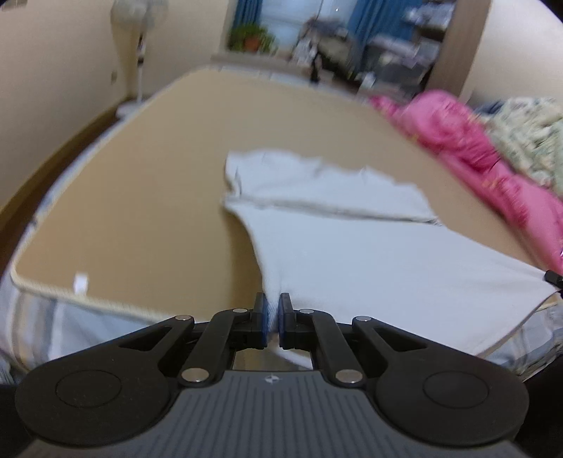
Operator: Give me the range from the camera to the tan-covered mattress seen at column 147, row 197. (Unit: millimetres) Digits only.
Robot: 431
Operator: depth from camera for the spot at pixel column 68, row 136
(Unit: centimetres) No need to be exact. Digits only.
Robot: 122
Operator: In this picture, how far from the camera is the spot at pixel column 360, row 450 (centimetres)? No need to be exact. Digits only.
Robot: 4
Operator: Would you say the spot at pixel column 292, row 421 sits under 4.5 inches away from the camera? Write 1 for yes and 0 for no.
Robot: 1
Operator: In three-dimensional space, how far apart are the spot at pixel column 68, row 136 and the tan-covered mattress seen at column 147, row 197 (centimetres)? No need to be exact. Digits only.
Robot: 151
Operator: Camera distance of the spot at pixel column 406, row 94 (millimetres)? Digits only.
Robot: 1986
